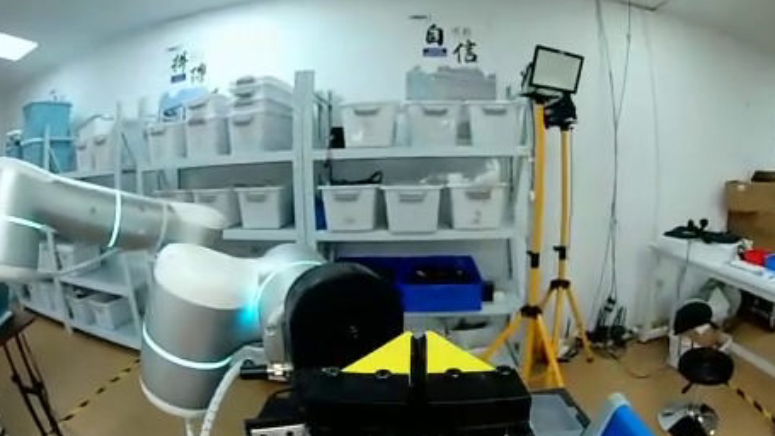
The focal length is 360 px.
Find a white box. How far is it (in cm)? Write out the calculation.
Position in the image: (411, 203)
Opposite edges: (387, 208), (438, 208)
Apparent size = 438 - 387 = 51 px
Real size: about 24.6 cm
Distance from the camera = focal length * real size / apparent size = 360 * 24.6 / 51 = 173.6 cm
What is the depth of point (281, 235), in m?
1.822
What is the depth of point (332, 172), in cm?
222.5
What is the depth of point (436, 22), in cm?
223.3
